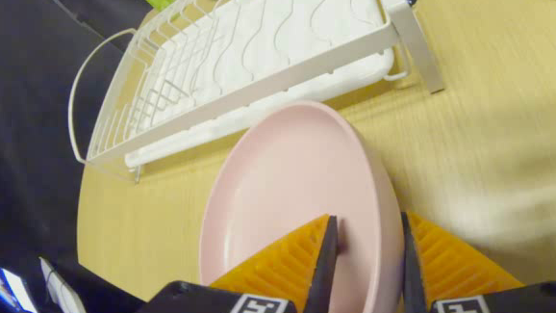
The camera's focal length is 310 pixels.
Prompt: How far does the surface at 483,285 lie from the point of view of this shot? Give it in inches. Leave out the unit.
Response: 3

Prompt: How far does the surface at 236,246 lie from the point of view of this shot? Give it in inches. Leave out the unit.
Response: 9

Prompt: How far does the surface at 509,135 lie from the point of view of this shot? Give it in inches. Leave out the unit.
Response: 6

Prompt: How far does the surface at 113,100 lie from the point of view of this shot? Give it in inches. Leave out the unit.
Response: 15

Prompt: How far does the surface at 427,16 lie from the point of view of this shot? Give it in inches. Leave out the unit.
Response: 9

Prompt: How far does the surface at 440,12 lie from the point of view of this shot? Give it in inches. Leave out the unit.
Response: 8

